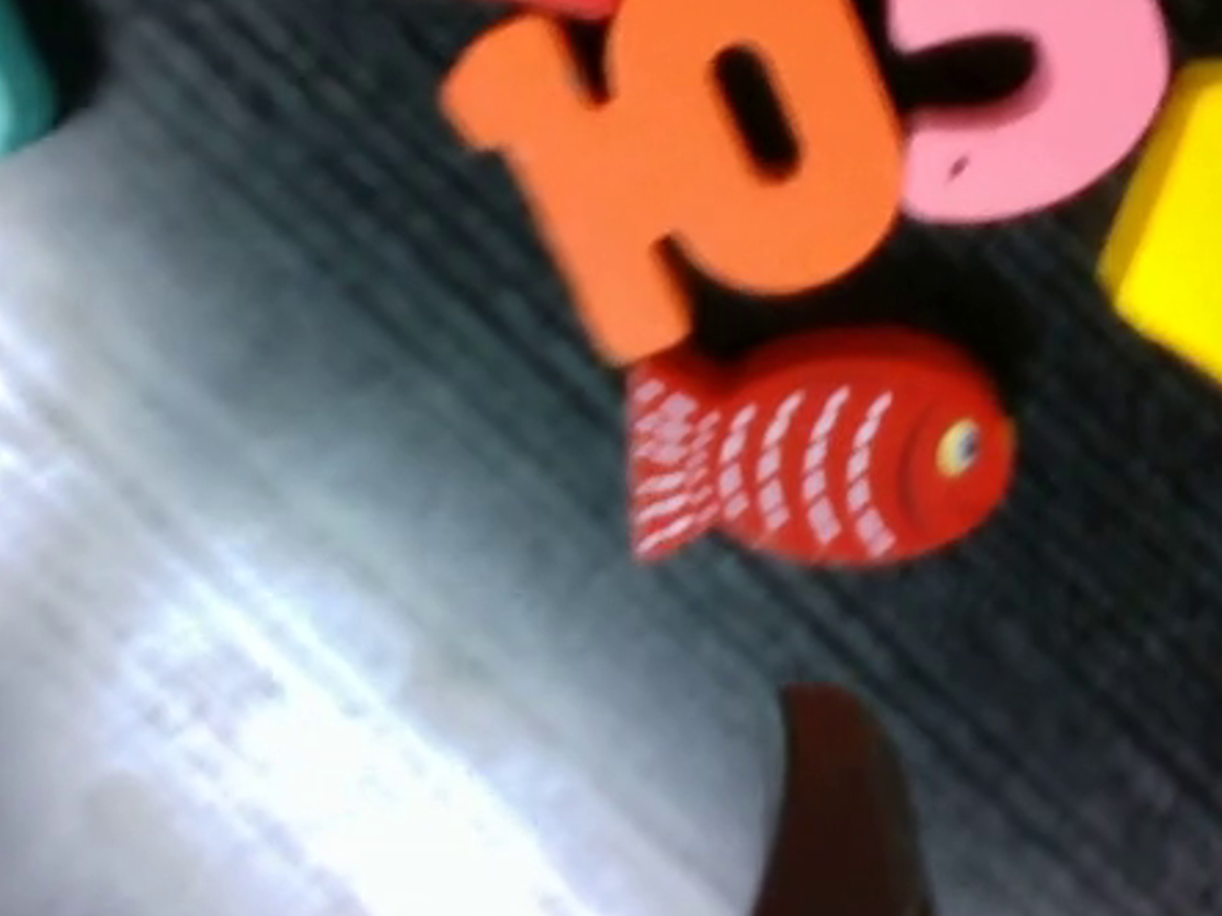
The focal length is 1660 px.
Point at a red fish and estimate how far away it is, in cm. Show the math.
Location: (815, 448)
Edges: (630, 445), (1016, 445)
Size in pixels = 1016 − 630 = 386 px
Actual size ≈ 3.9 cm
Depth = focal length × actual size ÷ size in pixels = 1660 × 3.9 ÷ 386 = 16.8 cm
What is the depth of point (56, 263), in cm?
18.8
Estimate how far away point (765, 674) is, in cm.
19.5
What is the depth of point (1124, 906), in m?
0.20
